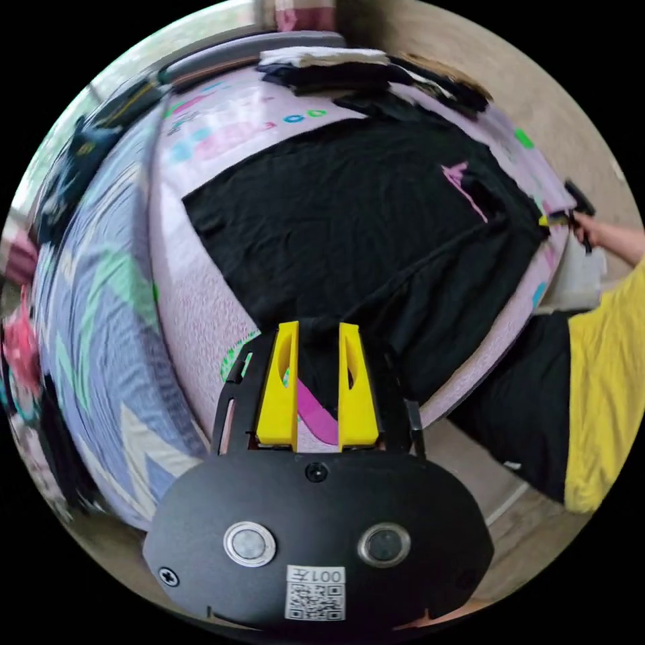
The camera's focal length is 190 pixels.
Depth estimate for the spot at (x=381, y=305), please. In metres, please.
0.244
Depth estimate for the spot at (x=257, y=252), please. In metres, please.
0.238
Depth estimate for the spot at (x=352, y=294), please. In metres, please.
0.242
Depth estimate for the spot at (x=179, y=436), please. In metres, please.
0.170
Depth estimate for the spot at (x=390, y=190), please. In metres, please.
0.253
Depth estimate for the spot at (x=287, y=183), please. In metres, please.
0.246
